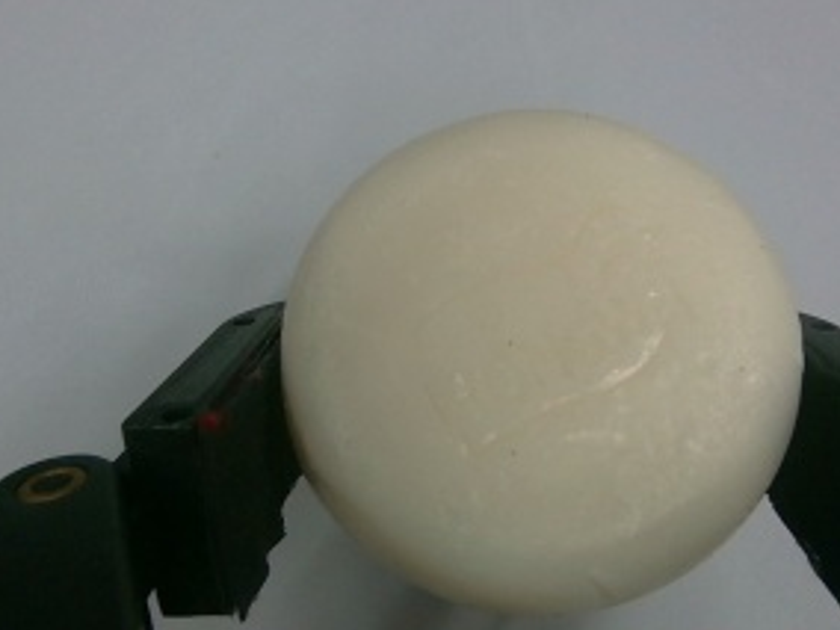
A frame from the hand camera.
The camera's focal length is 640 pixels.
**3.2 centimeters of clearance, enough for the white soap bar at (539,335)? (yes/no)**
no

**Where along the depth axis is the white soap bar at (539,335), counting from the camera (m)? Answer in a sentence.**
The white soap bar at (539,335) is at a depth of 0.073 meters.

